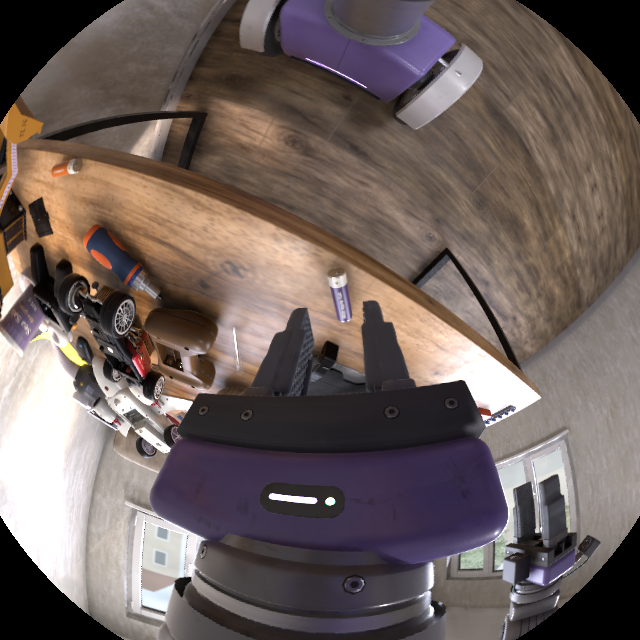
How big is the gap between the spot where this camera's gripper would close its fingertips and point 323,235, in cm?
7.6

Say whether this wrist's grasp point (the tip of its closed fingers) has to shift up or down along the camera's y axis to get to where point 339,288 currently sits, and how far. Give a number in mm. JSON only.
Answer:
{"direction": "up", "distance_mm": 26}

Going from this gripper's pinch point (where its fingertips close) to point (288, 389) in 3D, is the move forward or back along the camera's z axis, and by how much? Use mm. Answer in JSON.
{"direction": "back", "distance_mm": 65}

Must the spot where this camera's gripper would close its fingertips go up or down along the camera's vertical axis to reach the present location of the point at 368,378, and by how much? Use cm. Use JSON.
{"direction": "down", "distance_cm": 2.1}

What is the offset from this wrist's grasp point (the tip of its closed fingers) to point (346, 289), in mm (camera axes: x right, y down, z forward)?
(9, -25, 22)

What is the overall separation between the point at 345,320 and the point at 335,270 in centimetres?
4.8

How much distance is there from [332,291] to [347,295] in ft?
0.042

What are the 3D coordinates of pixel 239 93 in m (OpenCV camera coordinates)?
(-0.287, -0.808, 0.477)

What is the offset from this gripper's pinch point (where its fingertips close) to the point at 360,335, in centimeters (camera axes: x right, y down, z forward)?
(3.0, 1.5, 7.9)

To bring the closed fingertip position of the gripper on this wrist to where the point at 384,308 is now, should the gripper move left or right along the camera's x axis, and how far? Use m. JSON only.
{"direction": "right", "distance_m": 0.048}

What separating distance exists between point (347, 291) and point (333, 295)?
0.038 ft

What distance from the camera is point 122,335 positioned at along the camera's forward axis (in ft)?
0.520

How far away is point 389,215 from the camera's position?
0.835 m

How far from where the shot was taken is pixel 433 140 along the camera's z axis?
57.8 cm

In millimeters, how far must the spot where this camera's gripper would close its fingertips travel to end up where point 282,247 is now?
70

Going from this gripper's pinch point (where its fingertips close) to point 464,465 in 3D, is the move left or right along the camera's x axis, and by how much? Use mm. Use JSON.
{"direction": "right", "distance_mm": 21}

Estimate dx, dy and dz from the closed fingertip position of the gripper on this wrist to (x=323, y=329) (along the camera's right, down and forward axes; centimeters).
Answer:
(-0.8, 0.8, 7.5)

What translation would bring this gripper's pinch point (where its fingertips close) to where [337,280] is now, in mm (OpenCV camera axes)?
(1, -31, 13)

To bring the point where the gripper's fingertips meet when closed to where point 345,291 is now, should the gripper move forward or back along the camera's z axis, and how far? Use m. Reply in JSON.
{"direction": "forward", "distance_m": 0.022}

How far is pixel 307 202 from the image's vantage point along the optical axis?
81.8cm
